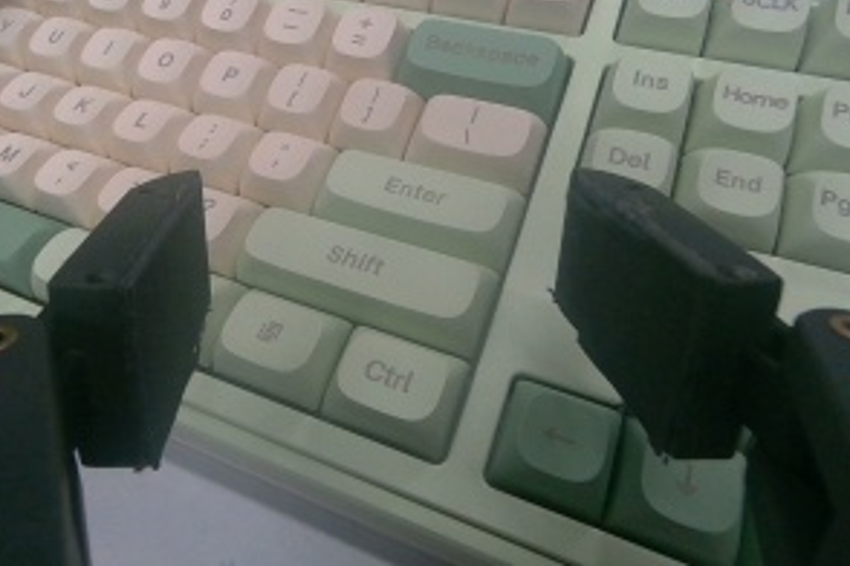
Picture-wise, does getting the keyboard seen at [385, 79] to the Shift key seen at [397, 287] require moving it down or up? down
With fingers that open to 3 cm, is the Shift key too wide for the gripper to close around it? no
